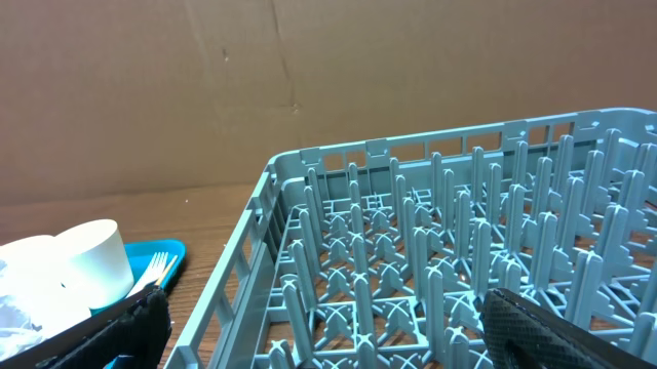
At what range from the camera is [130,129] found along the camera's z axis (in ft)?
2.135

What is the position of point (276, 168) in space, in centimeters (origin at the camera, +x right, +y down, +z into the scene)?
(-6.7, -2.0, 45.7)

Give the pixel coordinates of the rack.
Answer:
(431, 255)

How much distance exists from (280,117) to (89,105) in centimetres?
37.9

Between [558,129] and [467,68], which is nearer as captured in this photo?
[558,129]

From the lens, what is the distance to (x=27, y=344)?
0.338m

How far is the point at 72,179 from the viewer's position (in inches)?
28.63

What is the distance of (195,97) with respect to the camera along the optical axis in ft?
1.982

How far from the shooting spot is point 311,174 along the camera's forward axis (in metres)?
0.472

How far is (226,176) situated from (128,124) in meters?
0.212

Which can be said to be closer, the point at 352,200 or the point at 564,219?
the point at 564,219

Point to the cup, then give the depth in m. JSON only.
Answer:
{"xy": [94, 260], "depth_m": 0.351}

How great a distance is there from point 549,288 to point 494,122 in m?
0.331

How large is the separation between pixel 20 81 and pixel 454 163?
803 millimetres

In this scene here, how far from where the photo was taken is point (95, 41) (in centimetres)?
58.0

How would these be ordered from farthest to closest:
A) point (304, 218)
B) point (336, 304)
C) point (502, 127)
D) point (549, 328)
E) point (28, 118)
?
1. point (28, 118)
2. point (502, 127)
3. point (304, 218)
4. point (336, 304)
5. point (549, 328)

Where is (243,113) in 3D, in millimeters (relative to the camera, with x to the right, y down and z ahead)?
(-148, -127, 606)

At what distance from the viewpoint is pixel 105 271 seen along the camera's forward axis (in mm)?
363

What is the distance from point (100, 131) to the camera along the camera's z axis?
2.174 feet
